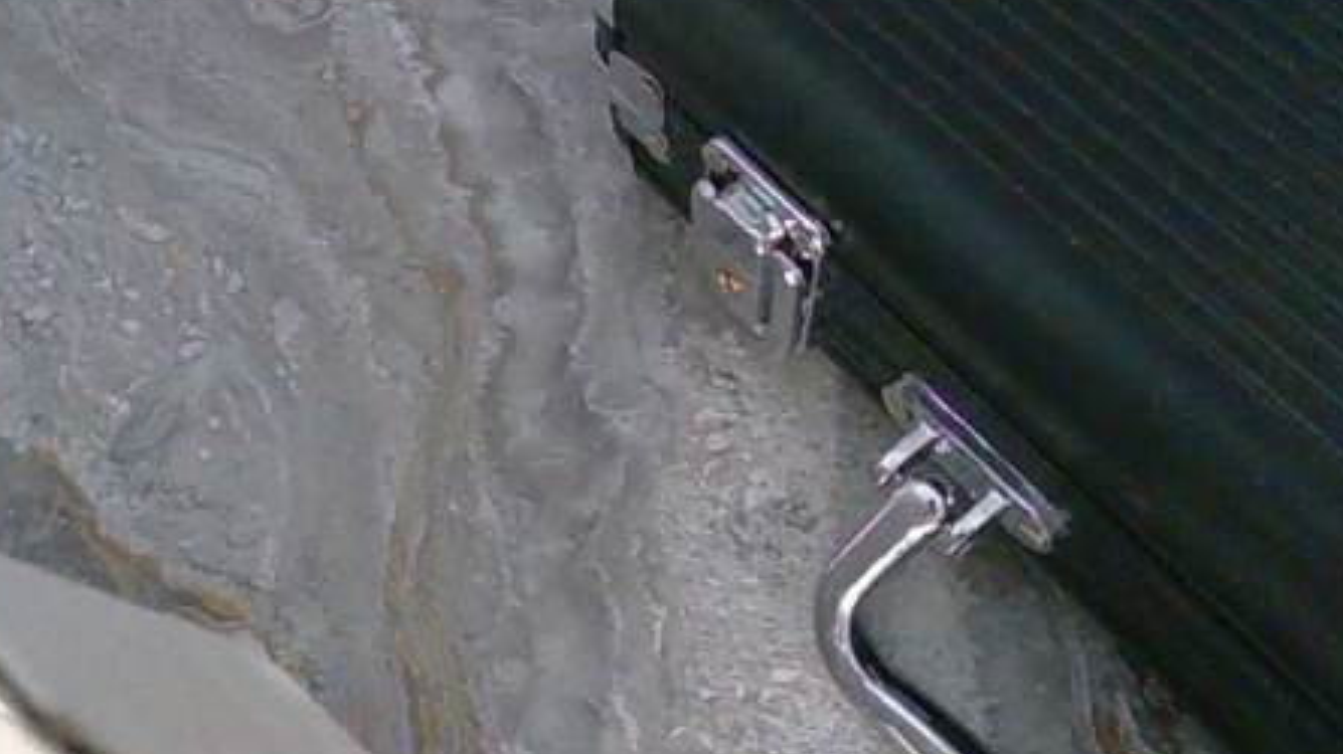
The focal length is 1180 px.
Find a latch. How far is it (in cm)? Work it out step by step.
Pixel: (759, 239)
Edge pixels: (694, 186), (814, 305)
Apparent span = √((814 - 694)² + (305 - 186)²) = 169 px
Real span ≈ 2.7 cm
Depth = focal length × real span / apparent span = 1180 × 2.7 / 169 = 18.9 cm
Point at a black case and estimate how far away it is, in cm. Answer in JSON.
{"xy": [1127, 95], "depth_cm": 16.1}
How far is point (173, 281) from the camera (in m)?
0.25
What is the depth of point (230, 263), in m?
0.25
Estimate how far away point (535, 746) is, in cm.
21.0
